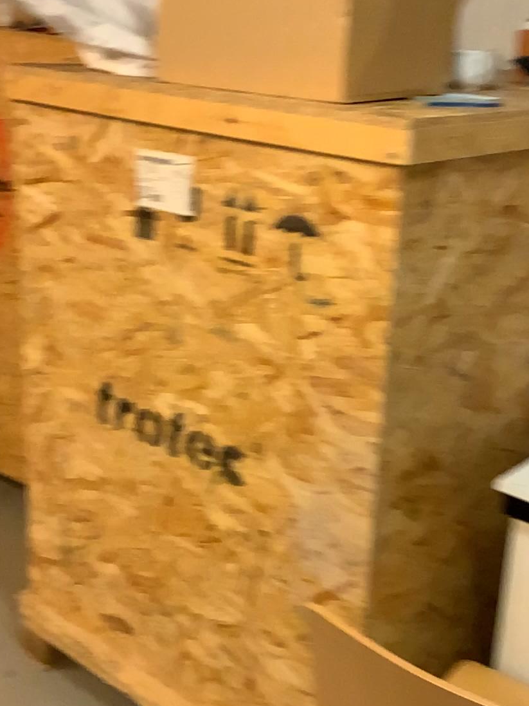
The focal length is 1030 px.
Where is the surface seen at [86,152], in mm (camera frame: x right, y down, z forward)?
(-336, -378, 1939)

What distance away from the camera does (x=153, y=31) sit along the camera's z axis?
71.6 inches

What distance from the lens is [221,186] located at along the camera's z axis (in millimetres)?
1718

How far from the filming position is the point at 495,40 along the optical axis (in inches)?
139

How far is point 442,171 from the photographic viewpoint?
5.37 feet

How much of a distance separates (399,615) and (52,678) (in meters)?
0.94

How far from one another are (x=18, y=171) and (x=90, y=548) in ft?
2.64

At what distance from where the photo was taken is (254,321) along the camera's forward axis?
1736 mm

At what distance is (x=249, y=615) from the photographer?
1.91 meters

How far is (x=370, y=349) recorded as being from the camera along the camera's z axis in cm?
160

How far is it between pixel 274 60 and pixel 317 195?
0.86 ft

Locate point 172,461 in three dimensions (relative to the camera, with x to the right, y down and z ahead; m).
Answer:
(-0.17, 0.20, 1.96)

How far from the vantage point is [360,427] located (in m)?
1.64

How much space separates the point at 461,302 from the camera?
5.91 ft

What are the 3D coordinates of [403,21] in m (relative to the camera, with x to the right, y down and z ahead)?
(0.24, -0.57, 1.74)

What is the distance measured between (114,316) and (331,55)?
67 cm
